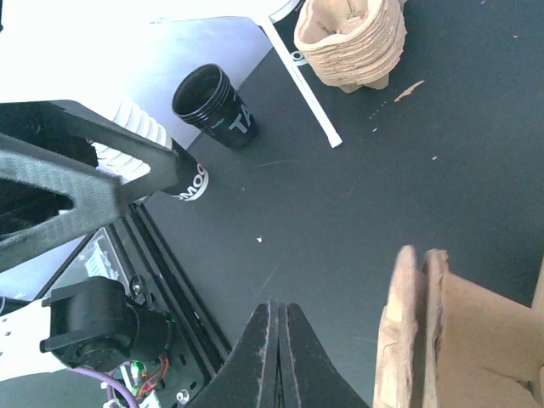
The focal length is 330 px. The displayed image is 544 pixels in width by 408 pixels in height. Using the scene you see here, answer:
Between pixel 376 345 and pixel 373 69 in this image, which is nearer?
pixel 376 345

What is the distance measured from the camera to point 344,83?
0.407 m

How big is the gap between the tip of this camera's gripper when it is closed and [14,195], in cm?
14.2

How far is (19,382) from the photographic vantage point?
0.577m

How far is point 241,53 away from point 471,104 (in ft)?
1.405

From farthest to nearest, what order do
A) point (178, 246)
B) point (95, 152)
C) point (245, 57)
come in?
point (245, 57) > point (178, 246) > point (95, 152)

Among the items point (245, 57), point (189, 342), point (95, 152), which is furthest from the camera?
point (245, 57)

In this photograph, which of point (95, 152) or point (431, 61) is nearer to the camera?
point (95, 152)

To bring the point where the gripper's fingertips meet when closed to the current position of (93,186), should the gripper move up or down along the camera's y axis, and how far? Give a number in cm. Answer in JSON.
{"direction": "up", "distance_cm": 4.0}

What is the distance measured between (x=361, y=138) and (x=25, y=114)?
35.1cm

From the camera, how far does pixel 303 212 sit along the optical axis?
0.419 metres

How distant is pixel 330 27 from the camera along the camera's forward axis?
0.411 meters

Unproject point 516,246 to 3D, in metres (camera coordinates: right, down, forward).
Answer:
(0.218, 0.036, 0.290)

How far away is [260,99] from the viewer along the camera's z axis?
55.1 centimetres

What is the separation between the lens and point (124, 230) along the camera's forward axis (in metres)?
0.593

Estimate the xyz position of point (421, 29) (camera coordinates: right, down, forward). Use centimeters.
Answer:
(20.2, -23.3, 43.7)

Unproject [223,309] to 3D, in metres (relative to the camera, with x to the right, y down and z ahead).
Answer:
(-0.058, 0.134, 0.424)

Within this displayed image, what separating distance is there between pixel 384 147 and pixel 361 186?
0.182ft

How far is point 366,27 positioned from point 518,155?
0.635 ft

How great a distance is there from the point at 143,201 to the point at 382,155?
42.8cm

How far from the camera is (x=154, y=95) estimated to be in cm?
58.6

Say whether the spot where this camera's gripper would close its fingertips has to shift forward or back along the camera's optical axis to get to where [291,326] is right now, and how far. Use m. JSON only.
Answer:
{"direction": "back", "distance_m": 0.021}

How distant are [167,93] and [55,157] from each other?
0.523 m

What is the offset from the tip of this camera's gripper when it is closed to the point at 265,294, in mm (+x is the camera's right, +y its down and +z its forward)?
(-6, 74, 305)

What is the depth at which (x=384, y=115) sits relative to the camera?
0.413m

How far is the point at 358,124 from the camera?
1.407ft

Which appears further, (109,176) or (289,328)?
(109,176)
